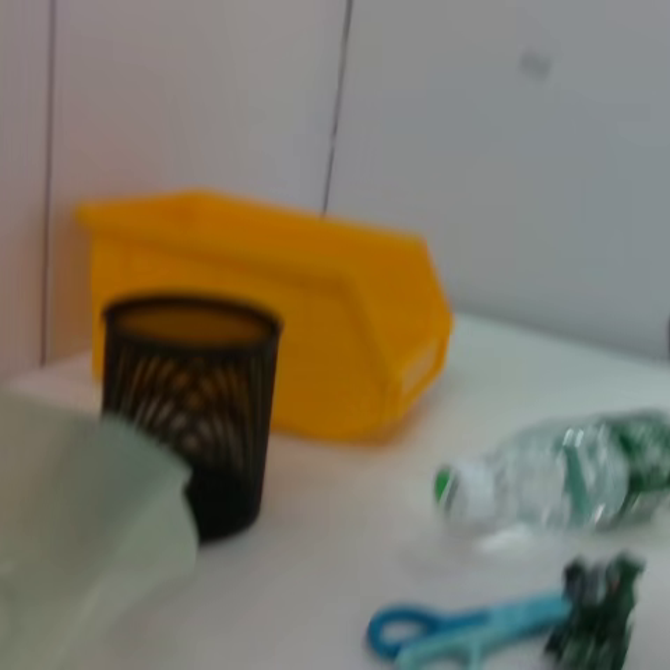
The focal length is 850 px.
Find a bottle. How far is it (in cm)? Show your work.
Pixel: (605, 471)
Opposite edges: (568, 420), (580, 528)
Size in pixels = √((580 − 568)² + (528 − 420)²) = 109 px
Actual size ≈ 5.8 cm
Distance from the camera = focal length × actual size / size in pixels = 850 × 5.8 / 109 = 45.2 cm
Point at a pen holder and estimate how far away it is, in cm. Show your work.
Pixel: (190, 362)
Opposite edges: (103, 409), (268, 427)
Size in pixels = √((268 − 103)² + (427 − 409)²) = 166 px
Actual size ≈ 7.5 cm
Distance from the camera = focal length × actual size / size in pixels = 850 × 7.5 / 166 = 38.4 cm
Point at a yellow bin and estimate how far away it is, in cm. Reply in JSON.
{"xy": [358, 296], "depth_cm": 48.5}
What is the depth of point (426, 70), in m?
0.865
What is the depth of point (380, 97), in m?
0.885
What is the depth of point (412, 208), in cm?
90.4
